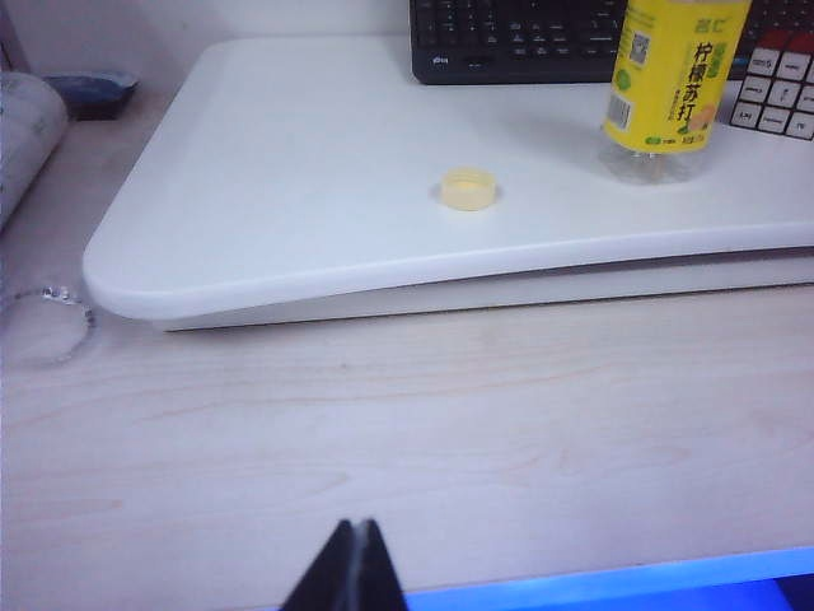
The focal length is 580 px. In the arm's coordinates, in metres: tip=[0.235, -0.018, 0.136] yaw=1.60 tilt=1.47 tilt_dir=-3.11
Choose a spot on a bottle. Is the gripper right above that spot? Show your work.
Bottle: at (677, 43)
Going straight down, the gripper lands: below the image
Offset right in the image ≈ 0.147 m
Offset up in the image ≈ 0.288 m
Image right, in the arm's axes = (cos(yaw), sin(yaw)) = (cos(1.60), sin(1.60)) = (-0.029, 1.000)
Image up, in the arm's axes = (-sin(yaw), cos(yaw)) = (-1.000, -0.029)
Move = offset right * image right + offset up * image up = 0.147 * (-0.029, 1.000) + 0.288 * (-1.000, -0.029) = (-0.292, 0.139) m
Goal = tip + move = (0.235, -0.018) + (-0.292, 0.139) = (-0.057, 0.121) m
Length of the move = sqrt((-0.292)^2 + 0.139^2) = 0.323 m
Lined up (within 0.02 m)? 0.323 >= 0.02, so no
